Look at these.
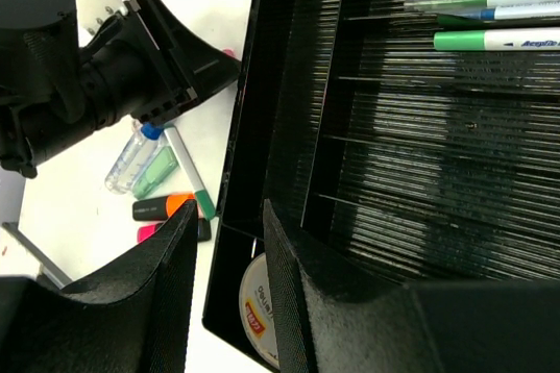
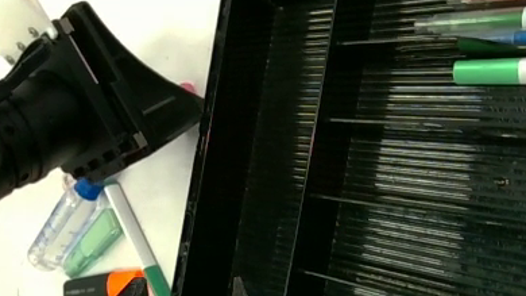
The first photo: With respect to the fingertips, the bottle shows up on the left side of the frame.
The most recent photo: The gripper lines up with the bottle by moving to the left.
